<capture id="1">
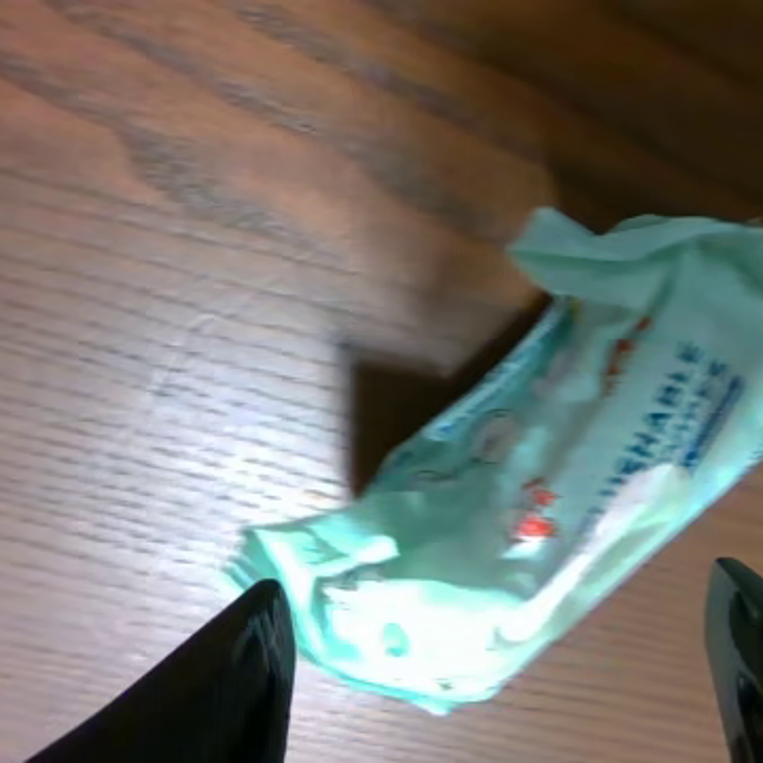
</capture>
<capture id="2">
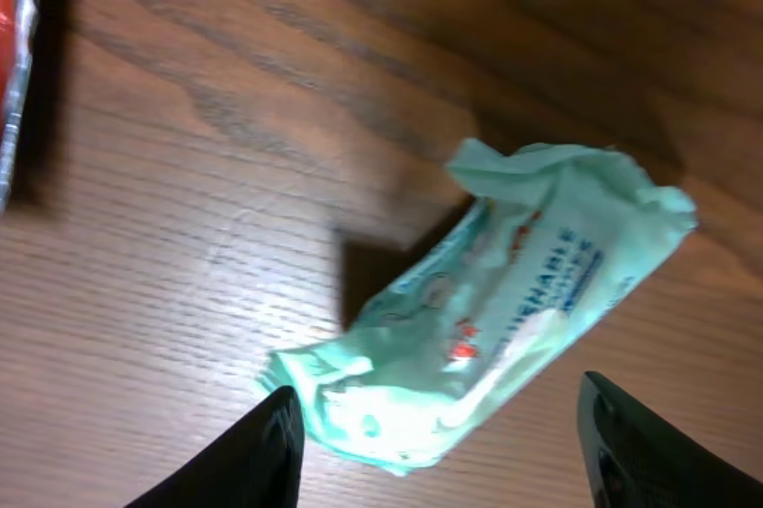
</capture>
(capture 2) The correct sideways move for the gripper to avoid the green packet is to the left.
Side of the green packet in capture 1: right.
